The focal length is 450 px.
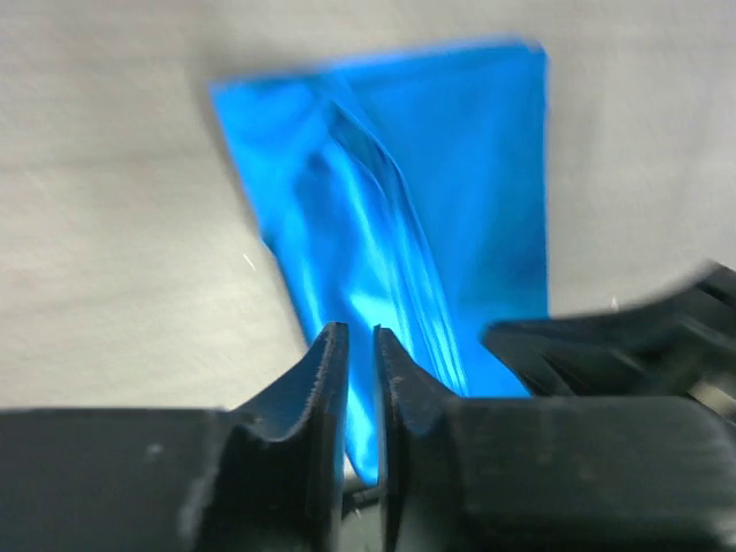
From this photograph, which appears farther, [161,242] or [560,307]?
[560,307]

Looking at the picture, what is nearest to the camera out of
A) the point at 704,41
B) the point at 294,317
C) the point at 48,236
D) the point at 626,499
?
the point at 626,499

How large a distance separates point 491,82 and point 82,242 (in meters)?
0.221

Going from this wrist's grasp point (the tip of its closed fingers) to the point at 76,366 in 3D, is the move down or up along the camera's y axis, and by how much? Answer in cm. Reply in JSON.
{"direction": "down", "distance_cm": 2.6}

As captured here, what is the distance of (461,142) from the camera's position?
0.806 feet

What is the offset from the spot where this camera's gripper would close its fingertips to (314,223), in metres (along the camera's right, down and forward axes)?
(-0.025, -0.047, 0.087)

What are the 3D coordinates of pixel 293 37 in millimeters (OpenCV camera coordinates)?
(-34, -110, 204)

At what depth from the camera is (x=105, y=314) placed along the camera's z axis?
0.727 feet

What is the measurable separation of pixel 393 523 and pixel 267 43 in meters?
0.201

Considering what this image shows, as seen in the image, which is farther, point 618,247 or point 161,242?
point 618,247

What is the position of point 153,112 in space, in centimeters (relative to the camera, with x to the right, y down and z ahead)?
(-9.4, -7.3, 19.6)

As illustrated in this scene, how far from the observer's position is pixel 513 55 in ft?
0.803

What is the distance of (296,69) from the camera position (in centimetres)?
20.9

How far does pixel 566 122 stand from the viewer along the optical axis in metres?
0.274

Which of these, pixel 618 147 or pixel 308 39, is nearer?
pixel 308 39

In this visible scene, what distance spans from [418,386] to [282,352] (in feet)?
0.615

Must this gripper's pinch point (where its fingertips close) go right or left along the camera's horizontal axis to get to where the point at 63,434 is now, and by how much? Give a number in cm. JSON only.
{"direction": "left", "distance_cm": 1.9}

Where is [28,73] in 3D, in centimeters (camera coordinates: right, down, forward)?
(-13.4, -8.1, 17.6)

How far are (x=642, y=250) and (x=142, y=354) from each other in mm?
351

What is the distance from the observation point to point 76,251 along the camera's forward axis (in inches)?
8.12

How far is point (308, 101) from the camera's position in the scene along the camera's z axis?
21.1 cm

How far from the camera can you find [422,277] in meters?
0.272

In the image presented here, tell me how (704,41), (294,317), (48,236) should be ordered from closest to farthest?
(48,236) → (294,317) → (704,41)

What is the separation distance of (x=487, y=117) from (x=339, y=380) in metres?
0.202

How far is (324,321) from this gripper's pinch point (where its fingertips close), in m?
0.110

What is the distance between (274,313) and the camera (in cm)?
25.4
